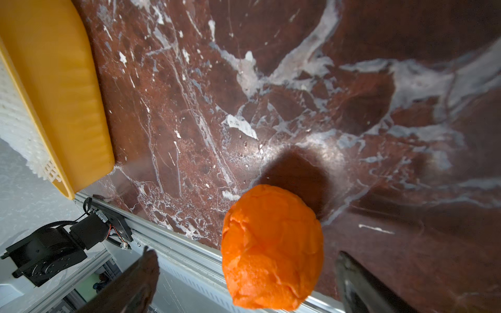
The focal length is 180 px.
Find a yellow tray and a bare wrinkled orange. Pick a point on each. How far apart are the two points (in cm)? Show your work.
Yellow tray: pixel (46, 54), depth ≈ 14.8 cm
Bare wrinkled orange: pixel (272, 244), depth ≈ 8.7 cm
Offset across the image ≈ 21.8 cm
Depth offset = 14.8 − 8.7 = 6.1 cm
Straight-line distance = √(offset across the image² + depth offset²) = √(21.8² + 6.1²) = 22.6 cm
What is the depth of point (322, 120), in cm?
9.9
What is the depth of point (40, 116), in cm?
16.2
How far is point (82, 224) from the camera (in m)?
0.393
